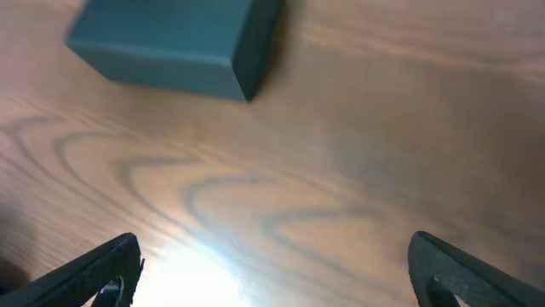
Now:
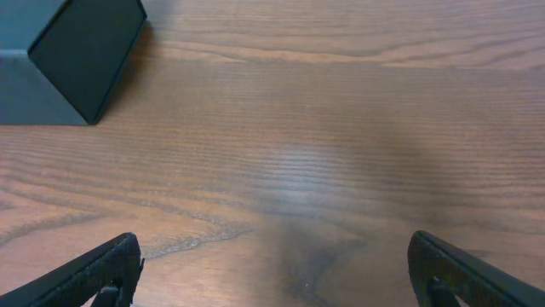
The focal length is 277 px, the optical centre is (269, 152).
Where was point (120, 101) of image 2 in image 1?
[268, 83]
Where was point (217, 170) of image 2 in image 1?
[349, 160]
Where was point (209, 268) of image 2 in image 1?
[341, 233]
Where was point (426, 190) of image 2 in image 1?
[525, 211]
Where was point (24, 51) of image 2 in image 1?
[229, 60]
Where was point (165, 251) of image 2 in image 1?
[310, 215]
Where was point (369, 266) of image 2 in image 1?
hidden
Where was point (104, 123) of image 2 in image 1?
[257, 102]
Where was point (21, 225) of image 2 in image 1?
[210, 176]
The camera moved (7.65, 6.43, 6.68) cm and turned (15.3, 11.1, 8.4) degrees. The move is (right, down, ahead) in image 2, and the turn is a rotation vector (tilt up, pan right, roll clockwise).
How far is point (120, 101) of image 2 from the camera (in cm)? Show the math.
Same point in image 1: (268, 83)
Lens distortion: small
With the camera's turn undone = (268, 83) rotated by (-15.3, -11.1, -8.4) degrees = (210, 162)
Parallax in x = 210 − 120 = 90 px
Pixels from centre = 210 − 269 = -59 px
Depth = (focal length × move right − pixels from centre × move ahead) / parallax = (277 × 7.65 − (-59) × 6.68) / 90 = (2119.05 − (-394.12)) / 90 = 2513.17 / 90 = 27.9 cm
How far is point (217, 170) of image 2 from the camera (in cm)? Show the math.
Same point in image 1: (349, 160)
Lens distortion: small
With the camera's turn undone = (349, 160) rotated by (-15.3, -11.1, -8.4) degrees = (301, 227)
Parallax in x = 301 − 217 = 84 px
Pixels from centre = 301 − 269 = 32 px
Depth = (focal length × move right − pixels from centre × move ahead) / parallax = (277 × 7.65 − 32 × 6.68) / 84 = (2119.05 − 213.76) / 84 = 1905.29 / 84 = 22.7 cm
